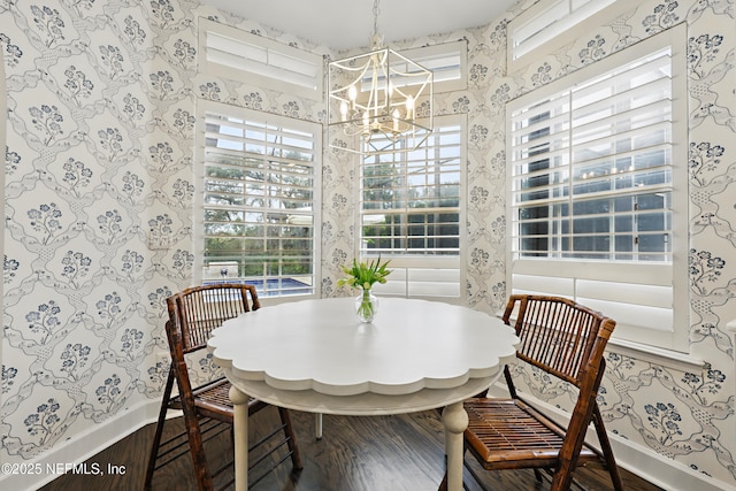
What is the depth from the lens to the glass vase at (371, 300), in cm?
162.7
